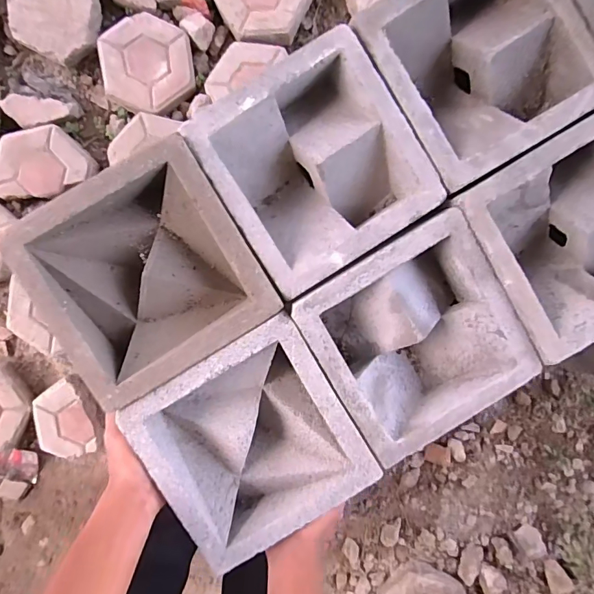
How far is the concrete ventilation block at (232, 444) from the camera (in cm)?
46.1
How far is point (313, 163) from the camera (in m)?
0.419
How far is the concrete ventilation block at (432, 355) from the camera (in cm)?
46.4
